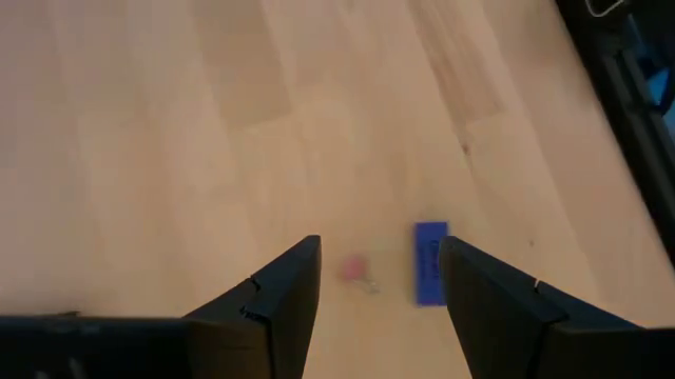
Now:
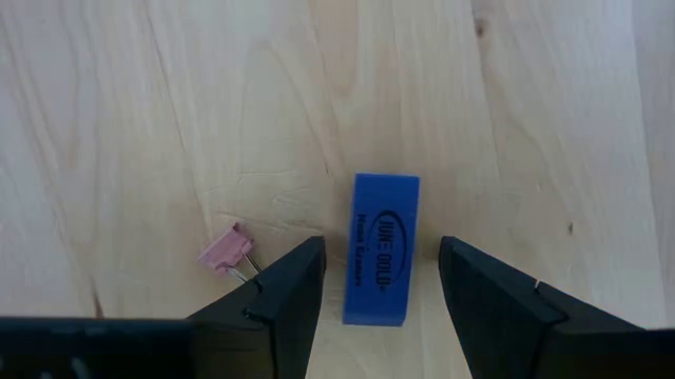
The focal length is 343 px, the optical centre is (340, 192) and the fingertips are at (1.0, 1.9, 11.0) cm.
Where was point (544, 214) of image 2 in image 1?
[515, 236]
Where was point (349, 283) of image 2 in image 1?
[418, 281]
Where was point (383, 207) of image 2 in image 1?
[431, 238]
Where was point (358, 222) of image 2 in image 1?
[420, 247]
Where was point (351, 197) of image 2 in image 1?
[414, 234]
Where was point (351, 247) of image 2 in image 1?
[418, 260]
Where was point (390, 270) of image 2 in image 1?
[438, 271]
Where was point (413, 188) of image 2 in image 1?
[444, 228]
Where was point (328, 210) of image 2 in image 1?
[402, 242]
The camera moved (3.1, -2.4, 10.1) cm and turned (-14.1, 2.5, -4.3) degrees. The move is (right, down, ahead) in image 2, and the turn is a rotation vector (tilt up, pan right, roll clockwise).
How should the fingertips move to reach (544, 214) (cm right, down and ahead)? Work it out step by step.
In image 1: (515, 236)
Lens distortion: small
Without the rotation = (515, 236) rotated by (14.1, -2.5, 4.3) degrees = (495, 163)
Disparity in y = 163 - 214 = -51 px
Pixels from centre = 163 - 192 = -29 px
Depth = (focal length · move down - pixels from centre · move ahead) / disparity = (343 · (-2.4) - (-29) · 10.1) / (-51) = (-823.2 - (-292.9)) / (-51) = -530.3 / (-51) = 10.4 cm
Right of the camera = (x - centre x) · depth / focal length = (544 - 340) · 10.4 / 343 = 6.2 cm
Down from the camera = (y - centre y) · depth / focal length = (214 - 192) · 10.4 / 343 = 0.7 cm
From the fingertips = (right, down, depth) - fingertips = (6.2, 0.7, 10.4) - (1.0, 1.9, 11.0) = (5.2, -1.2, -0.6) cm
Would the fingertips close on that exact spot? no
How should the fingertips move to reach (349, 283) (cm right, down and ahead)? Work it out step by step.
In image 1: (418, 281)
Lens distortion: small
Without the rotation = (418, 281) rotated by (14.1, -2.5, 4.3) degrees = (397, 199)
Disparity in y = 199 - 283 = -84 px
Pixels from centre = 199 - 192 = 7 px
Depth = (focal length · move down - pixels from centre · move ahead) / disparity = (343 · (-2.4) - 7 · 10.1) / (-84) = (-823.2 - 70.7) / (-84) = -893.9 / (-84) = 10.6 cm
Right of the camera = (x - centre x) · depth / focal length = (349 - 340) · 10.6 / 343 = 0.3 cm
Down from the camera = (y - centre y) · depth / focal length = (283 - 192) · 10.6 / 343 = 2.8 cm
From the fingertips = (right, down, depth) - fingertips = (0.3, 2.8, 10.6) - (1.0, 1.9, 11.0) = (-0.7, 0.9, -0.4) cm
Would the fingertips close on that exact spot? yes
